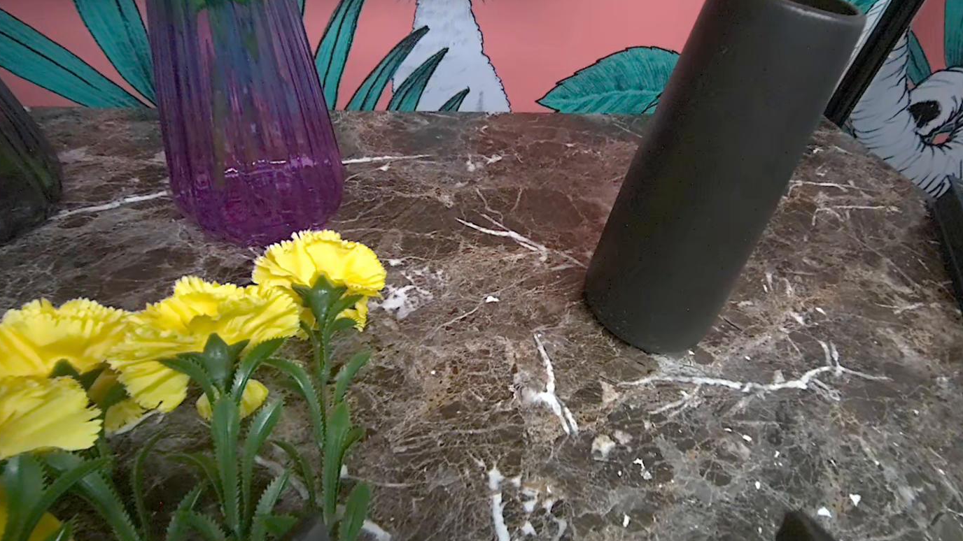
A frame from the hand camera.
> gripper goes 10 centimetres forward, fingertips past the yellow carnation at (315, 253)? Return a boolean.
False
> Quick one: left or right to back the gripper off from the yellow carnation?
right
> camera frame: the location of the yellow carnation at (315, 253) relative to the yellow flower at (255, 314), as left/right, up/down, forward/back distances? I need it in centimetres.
right: 1.6, then up: 2.9, then forward: 2.8
